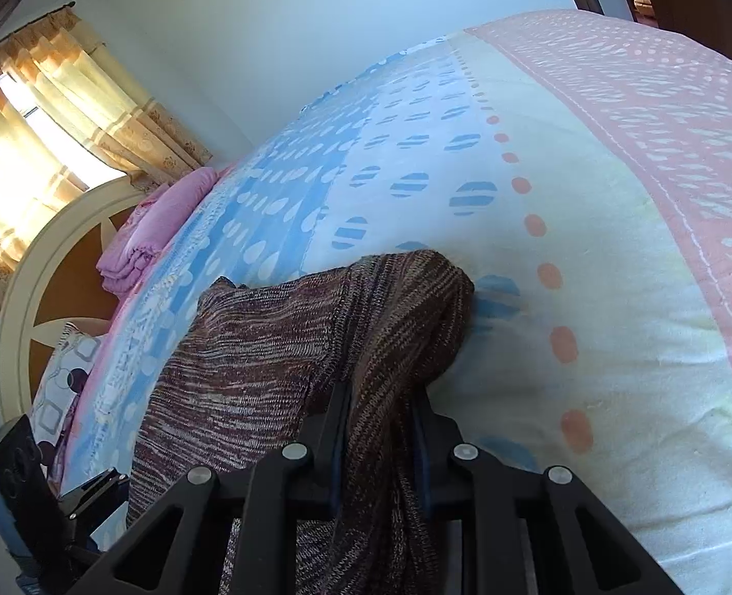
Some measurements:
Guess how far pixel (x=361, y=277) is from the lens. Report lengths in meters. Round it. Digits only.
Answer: 0.13
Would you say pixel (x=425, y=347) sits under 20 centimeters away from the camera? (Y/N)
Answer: Y
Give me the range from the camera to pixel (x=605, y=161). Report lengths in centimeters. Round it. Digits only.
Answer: 12
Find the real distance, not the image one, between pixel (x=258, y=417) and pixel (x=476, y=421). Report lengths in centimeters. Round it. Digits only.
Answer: 9
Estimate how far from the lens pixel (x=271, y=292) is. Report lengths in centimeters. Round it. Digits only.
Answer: 16
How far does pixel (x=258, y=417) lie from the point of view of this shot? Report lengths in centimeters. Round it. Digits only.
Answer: 13
